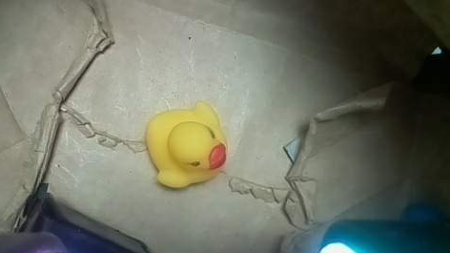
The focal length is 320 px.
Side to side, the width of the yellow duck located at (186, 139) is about 0.03 meters.
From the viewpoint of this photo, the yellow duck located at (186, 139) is 0.11 meters away.
